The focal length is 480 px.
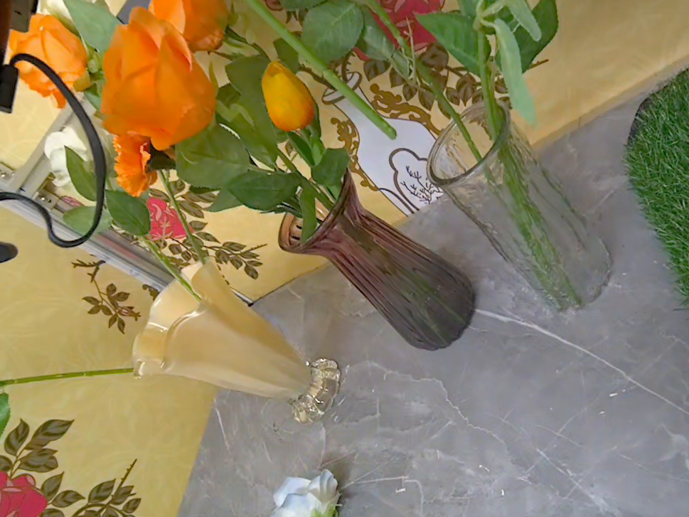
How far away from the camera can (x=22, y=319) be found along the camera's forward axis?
2.697 feet

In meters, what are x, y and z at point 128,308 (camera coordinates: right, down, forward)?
(-0.383, 0.090, 0.942)

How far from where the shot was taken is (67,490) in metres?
0.776

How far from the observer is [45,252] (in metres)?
0.880

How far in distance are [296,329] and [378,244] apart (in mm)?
367

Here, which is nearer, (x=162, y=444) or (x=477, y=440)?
(x=477, y=440)

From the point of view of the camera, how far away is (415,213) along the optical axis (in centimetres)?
73.2

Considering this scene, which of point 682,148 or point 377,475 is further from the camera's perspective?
point 377,475

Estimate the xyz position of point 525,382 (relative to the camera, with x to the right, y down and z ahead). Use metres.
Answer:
(0.177, 0.112, 0.436)

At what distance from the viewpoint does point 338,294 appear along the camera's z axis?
2.522 feet

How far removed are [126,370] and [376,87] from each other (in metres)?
0.622

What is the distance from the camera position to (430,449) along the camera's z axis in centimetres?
47.8

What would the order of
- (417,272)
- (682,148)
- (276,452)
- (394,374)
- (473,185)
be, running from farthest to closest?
(276,452) → (394,374) → (417,272) → (682,148) → (473,185)

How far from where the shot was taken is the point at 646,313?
0.379 meters

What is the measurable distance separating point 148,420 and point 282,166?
0.639m

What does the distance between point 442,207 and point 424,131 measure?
0.101 metres

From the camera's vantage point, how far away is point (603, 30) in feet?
1.756

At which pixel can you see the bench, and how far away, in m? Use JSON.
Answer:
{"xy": [611, 467], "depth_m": 0.337}
